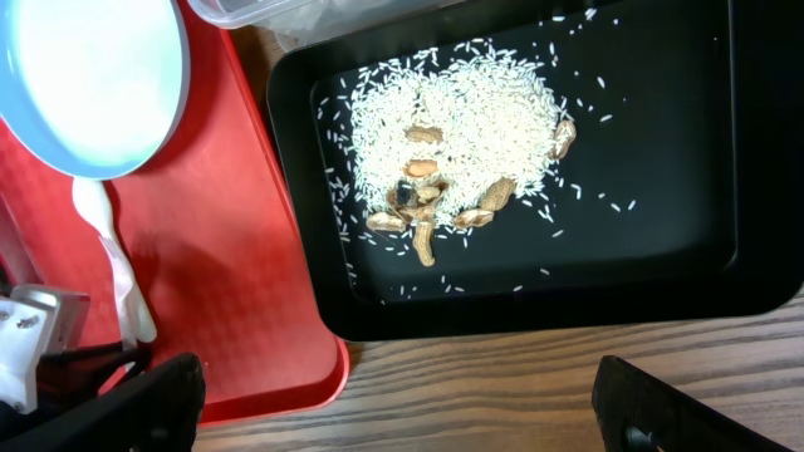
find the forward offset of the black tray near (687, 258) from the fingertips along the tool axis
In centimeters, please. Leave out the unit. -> 14.5
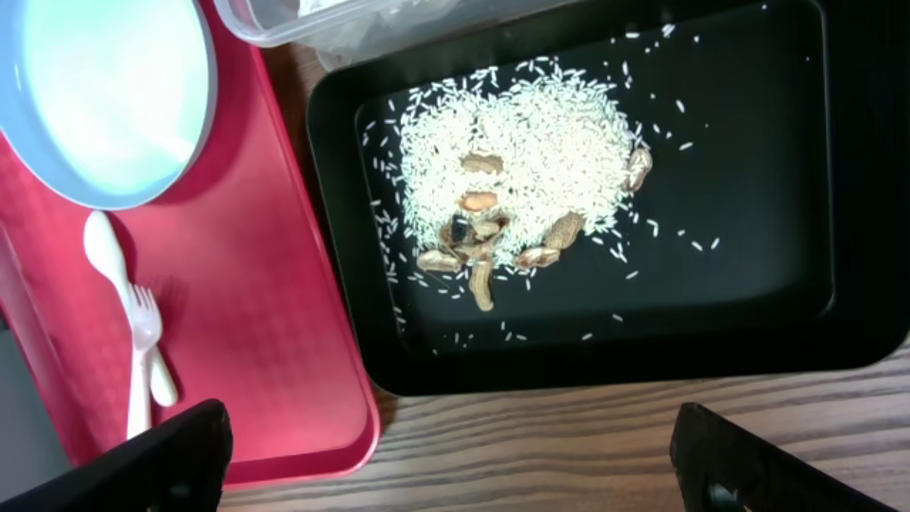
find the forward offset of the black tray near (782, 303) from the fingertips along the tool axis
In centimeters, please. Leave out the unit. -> 14.3
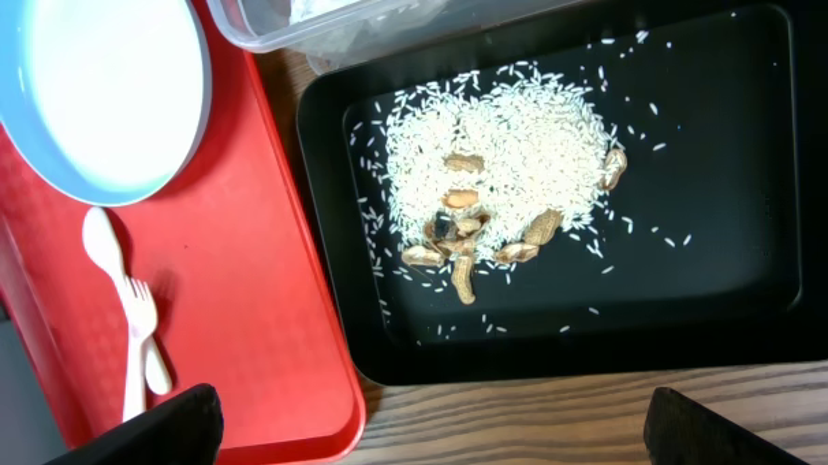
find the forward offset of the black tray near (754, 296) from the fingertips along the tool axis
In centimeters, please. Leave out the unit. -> 14.3
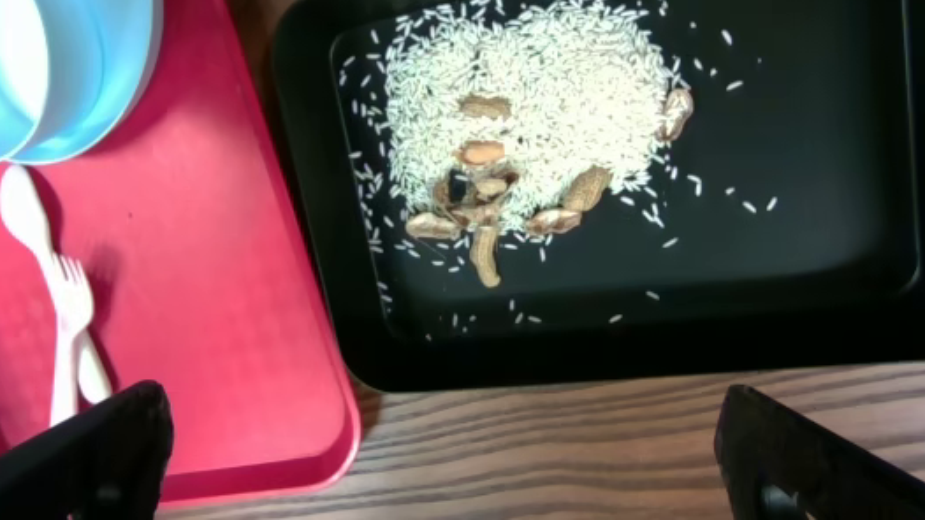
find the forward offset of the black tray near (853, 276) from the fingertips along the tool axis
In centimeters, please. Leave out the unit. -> 14.2
